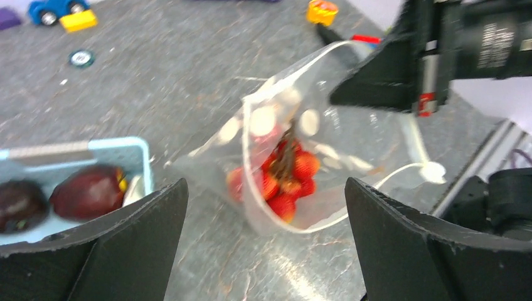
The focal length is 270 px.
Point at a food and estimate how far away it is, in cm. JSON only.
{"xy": [22, 199], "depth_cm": 30.7}
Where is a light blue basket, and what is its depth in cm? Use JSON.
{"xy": [45, 164], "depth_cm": 32.0}
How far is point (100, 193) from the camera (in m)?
0.31
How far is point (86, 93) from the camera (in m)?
0.44
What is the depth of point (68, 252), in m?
0.06
